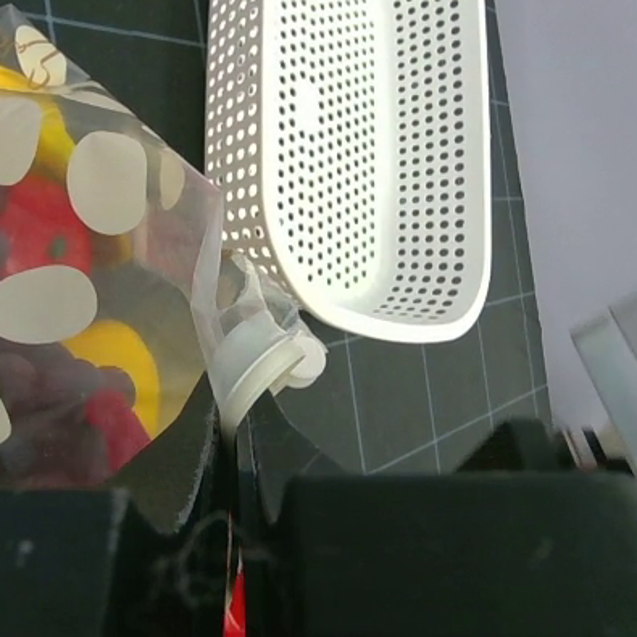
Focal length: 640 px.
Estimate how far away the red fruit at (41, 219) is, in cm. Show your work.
Actual size: about 2.8 cm
Edges: (40, 176), (43, 264)
Apparent size = sqrt((43 - 40)^2 + (264 - 176)^2) = 88 px
Distance = focal length * actual size / apparent size = 640 * 2.8 / 88 = 20.4 cm
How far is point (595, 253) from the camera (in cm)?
72.2
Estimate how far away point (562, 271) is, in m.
0.75
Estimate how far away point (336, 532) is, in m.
0.03
